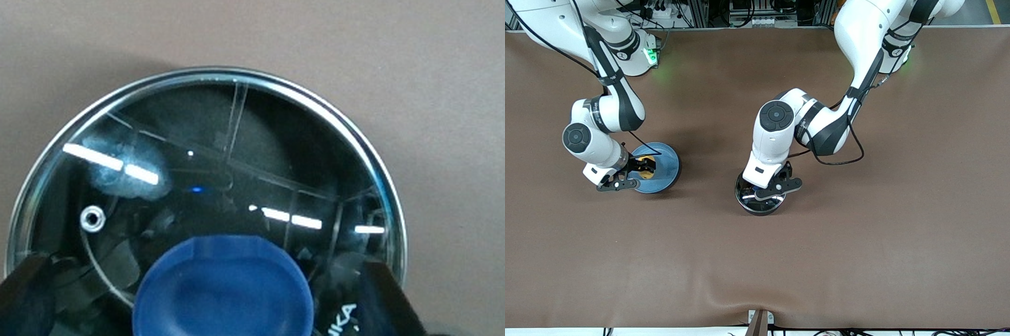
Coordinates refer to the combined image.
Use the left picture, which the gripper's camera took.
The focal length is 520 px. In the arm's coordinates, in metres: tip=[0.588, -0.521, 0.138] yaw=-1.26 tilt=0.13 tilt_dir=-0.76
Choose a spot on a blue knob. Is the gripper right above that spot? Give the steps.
Blue knob: at (223, 311)
Spot straight below the gripper: (205, 274)
Error right in the picture ~ 0.005 m
Error up in the picture ~ -0.013 m
Picture right, in the arm's axes = (cos(yaw), sin(yaw)) = (cos(-1.26), sin(-1.26)) = (0.306, -0.952)
Picture up, in the arm's axes = (-sin(yaw), cos(yaw)) = (0.952, 0.306)
Move = error right * picture right + error up * picture up = 0.005 * (0.306, -0.952) + (-0.013) * (0.952, 0.306) = (-0.011, -0.009) m
New position = tip + move = (0.588, -0.521) + (-0.011, -0.009) = (0.577, -0.530) m
Length of the move = sqrt((-0.011)**2 + (-0.009)**2) = 0.014 m
Lined up (within 0.02 m)? 0.014 < 0.02, so yes
